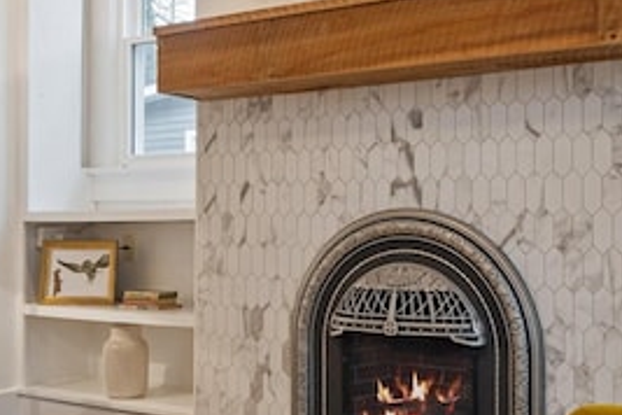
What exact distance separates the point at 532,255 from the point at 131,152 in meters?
2.19

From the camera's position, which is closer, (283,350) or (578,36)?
(578,36)

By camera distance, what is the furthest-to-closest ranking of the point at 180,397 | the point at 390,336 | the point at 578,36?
the point at 180,397
the point at 390,336
the point at 578,36

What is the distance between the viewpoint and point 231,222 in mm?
3219

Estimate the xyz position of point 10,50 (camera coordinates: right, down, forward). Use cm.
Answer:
(-129, -67, 410)

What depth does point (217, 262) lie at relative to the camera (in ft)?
10.6

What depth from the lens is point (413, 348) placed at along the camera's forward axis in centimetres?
280

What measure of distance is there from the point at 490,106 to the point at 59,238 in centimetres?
220

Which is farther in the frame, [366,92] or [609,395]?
[366,92]

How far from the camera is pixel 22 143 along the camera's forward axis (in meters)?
4.09

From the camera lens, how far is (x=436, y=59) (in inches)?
100

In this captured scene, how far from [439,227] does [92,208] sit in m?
2.09

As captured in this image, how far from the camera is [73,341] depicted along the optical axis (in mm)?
4231

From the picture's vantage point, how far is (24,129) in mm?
4080

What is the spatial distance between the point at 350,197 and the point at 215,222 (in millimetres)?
544

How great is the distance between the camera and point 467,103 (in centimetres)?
276

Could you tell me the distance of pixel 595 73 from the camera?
8.40ft

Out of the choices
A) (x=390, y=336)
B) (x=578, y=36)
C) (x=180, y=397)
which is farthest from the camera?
(x=180, y=397)

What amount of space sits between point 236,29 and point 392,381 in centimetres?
116

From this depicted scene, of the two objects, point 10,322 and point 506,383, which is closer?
point 506,383

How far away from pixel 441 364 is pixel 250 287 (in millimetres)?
732

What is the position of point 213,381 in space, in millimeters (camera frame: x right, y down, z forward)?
(-332, 591, 3229)

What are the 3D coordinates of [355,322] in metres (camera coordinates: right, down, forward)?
(0.13, 0.35, 2.85)
